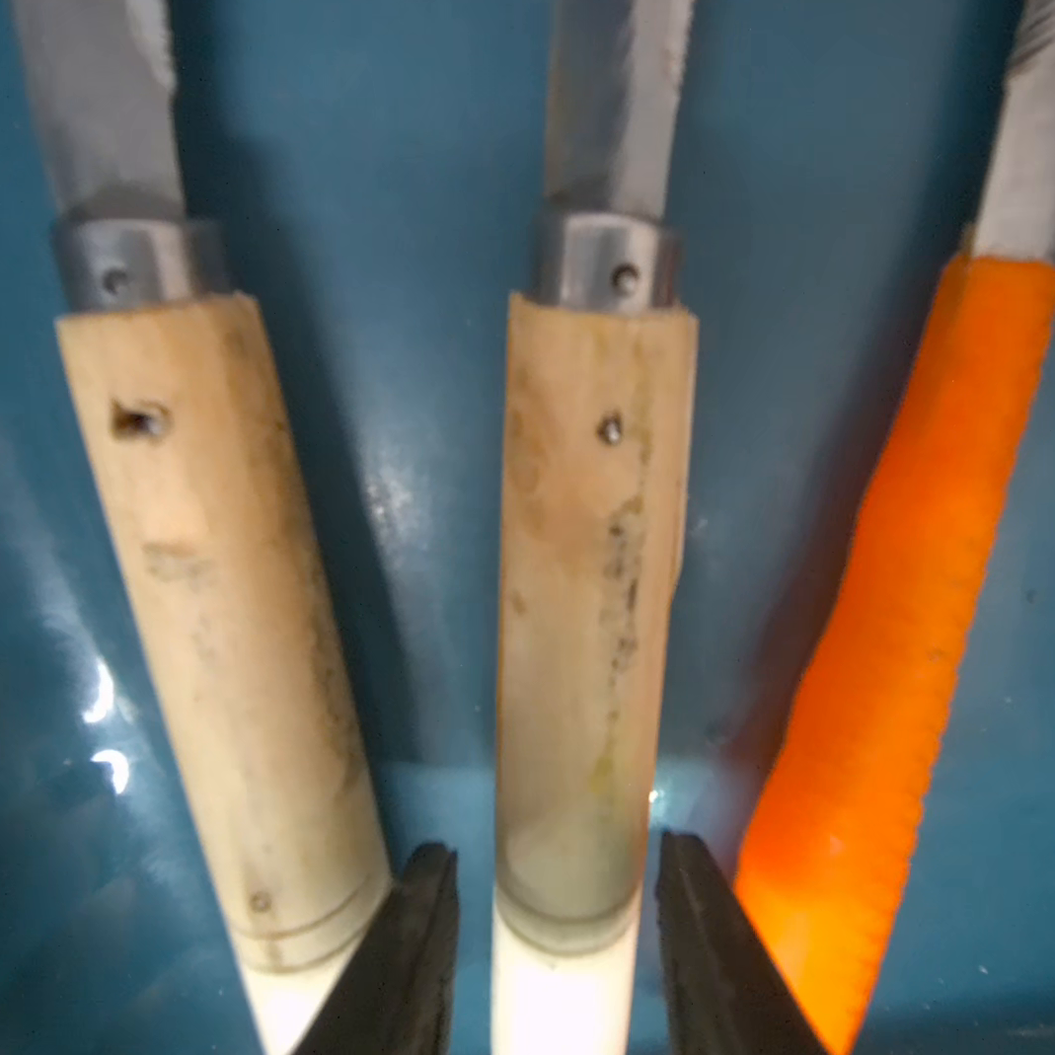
The horizontal direction the orange handle at (828, 848) must move in the image to reach the wooden handle at (170, 370) is left.
The wooden handle at (170, 370) is the target; the vertical direction the orange handle at (828, 848) needs to travel in the image is up.
